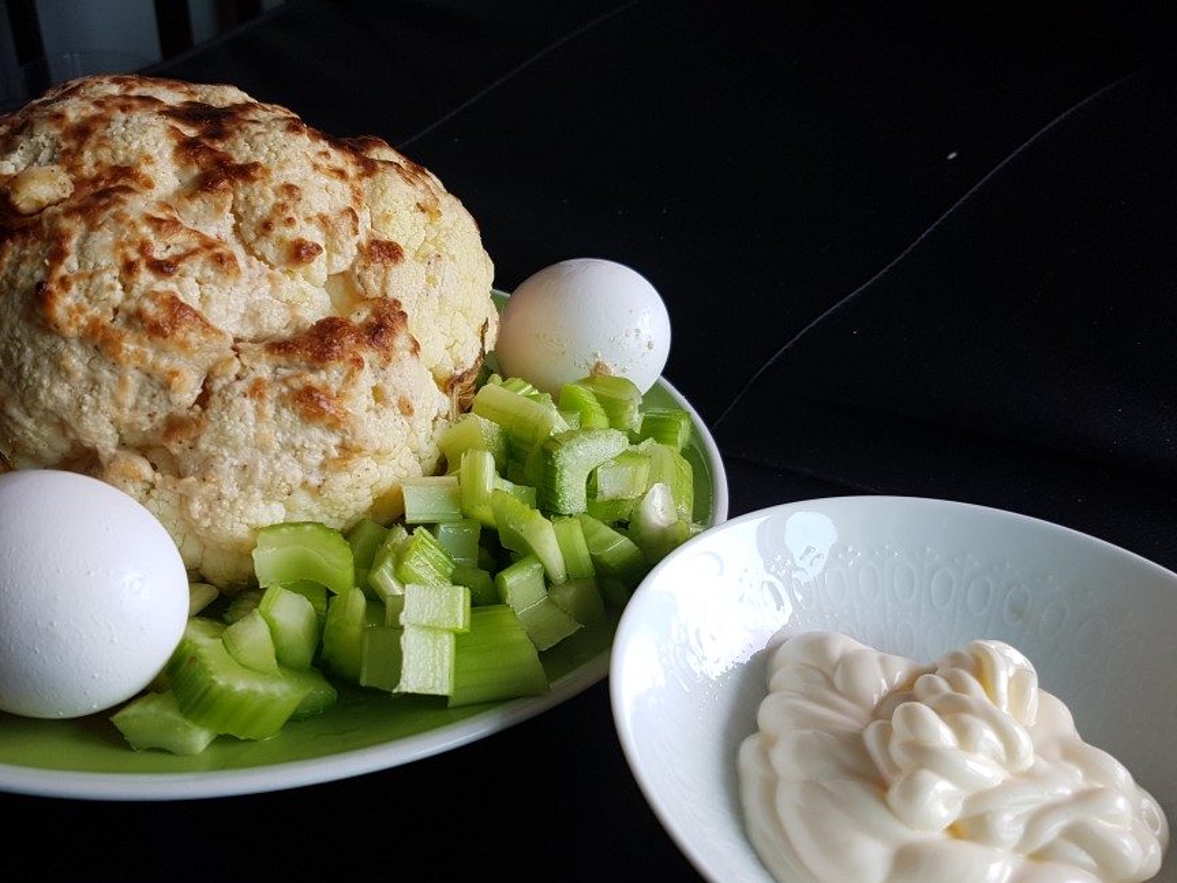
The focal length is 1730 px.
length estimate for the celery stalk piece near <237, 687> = 3.2 cm
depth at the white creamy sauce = 31.2 cm
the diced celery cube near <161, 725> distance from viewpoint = 33.6 cm
